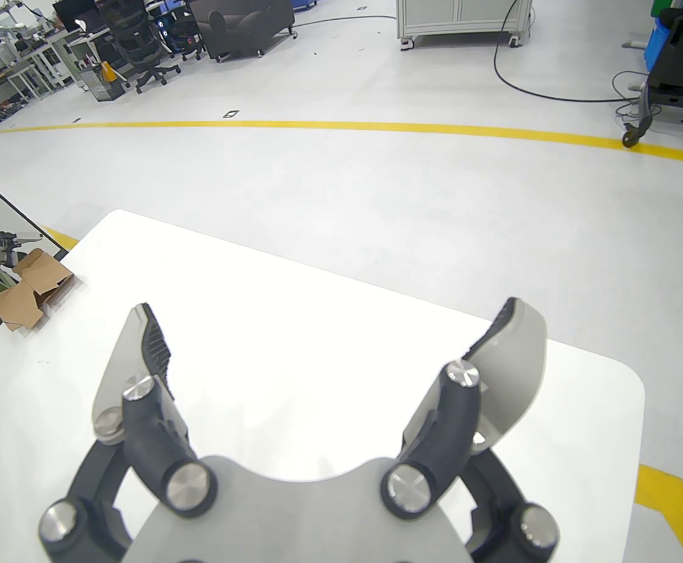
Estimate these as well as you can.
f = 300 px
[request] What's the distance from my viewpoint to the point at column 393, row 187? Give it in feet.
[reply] 4.9ft
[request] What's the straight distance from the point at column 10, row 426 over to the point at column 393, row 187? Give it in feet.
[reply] 5.0ft
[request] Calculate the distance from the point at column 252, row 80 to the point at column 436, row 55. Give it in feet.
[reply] 5.4ft
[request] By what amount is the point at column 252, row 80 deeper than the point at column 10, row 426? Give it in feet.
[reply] 7.4ft
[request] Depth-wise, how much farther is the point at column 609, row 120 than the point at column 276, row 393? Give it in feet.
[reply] 3.9ft
